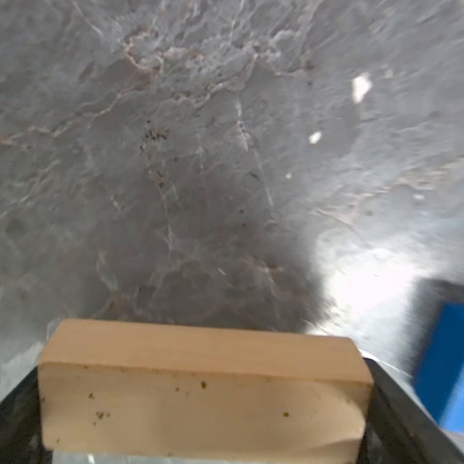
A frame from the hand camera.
(1) please estimate depth for the long tan block at 143,390
In inches, please.
Solution: 3.1 inches.
(2) How long is it, the long tan block at 143,390? In inches, please.
Solution: 2.9 inches.
